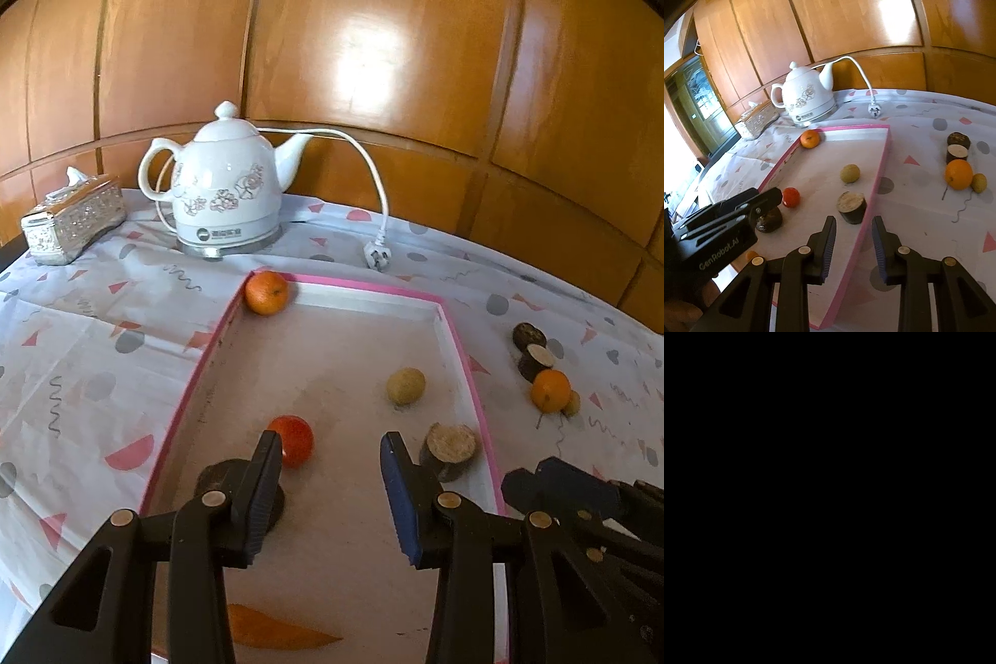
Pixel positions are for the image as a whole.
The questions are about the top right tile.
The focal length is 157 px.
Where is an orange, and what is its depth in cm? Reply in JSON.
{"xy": [811, 138], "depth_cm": 30.0}
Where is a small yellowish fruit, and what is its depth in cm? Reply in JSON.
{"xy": [978, 182], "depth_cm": 16.2}
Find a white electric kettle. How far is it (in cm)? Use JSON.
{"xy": [805, 97], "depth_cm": 36.7}
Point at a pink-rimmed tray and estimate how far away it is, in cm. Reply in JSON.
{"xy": [879, 163], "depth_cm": 19.6}
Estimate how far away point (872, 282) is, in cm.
13.3
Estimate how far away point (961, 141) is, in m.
0.214
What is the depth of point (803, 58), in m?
0.438
